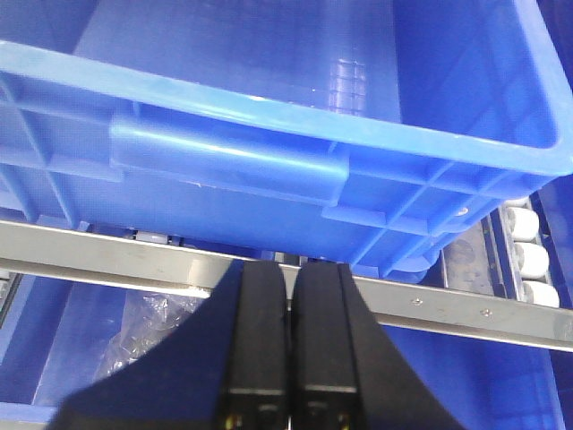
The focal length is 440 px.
Input: Locate a blue crate and estimate the distance from the camera (inches).
Output: x=269, y=170, 7.8 inches
